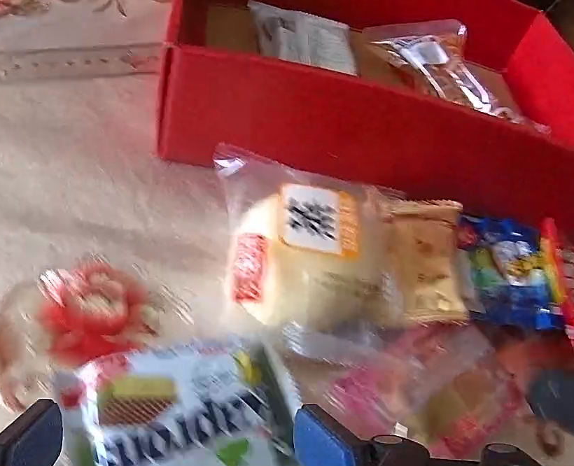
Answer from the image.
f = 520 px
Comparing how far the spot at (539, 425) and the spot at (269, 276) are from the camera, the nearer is the spot at (269, 276).
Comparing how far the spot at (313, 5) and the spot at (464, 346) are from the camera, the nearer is the spot at (464, 346).
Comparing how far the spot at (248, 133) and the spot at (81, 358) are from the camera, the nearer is the spot at (81, 358).
